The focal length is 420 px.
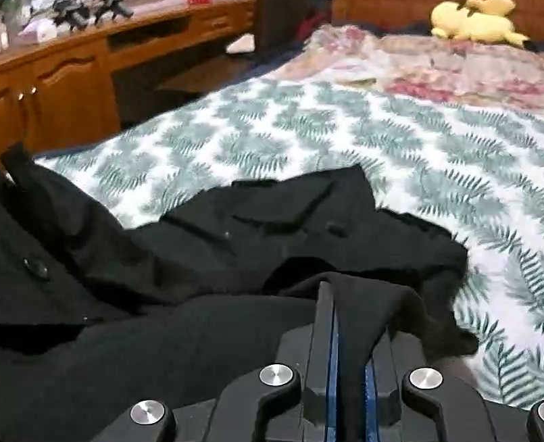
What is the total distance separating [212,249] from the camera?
1.845ft

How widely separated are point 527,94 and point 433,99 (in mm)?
351

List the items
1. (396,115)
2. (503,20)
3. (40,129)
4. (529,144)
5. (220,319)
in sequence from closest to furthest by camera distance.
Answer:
1. (220,319)
2. (529,144)
3. (396,115)
4. (40,129)
5. (503,20)

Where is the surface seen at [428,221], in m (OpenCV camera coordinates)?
(0.217, 0.002, 0.549)

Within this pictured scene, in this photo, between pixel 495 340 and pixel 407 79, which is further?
pixel 407 79

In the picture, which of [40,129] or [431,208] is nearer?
[431,208]

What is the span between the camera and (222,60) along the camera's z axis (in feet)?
6.486

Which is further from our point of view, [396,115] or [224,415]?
[396,115]

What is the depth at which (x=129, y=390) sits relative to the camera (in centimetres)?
14.3

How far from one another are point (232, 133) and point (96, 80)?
2.729 ft

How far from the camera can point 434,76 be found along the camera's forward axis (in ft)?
4.485

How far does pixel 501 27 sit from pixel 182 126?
1.461 metres

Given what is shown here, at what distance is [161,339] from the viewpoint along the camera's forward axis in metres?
0.155

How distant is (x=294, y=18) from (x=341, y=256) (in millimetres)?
1594

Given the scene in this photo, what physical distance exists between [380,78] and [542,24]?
1.013m

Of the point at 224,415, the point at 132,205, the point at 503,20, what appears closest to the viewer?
the point at 224,415

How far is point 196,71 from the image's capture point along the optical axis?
1889 millimetres

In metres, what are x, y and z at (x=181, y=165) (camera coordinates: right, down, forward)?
(-0.187, -0.109, 0.835)

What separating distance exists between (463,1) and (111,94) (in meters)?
1.670

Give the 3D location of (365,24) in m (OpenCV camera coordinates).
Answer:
(0.436, -0.967, 1.851)

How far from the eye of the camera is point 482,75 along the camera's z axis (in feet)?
4.479

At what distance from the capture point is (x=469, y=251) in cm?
52.4

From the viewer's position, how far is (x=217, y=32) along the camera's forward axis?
196.7 cm
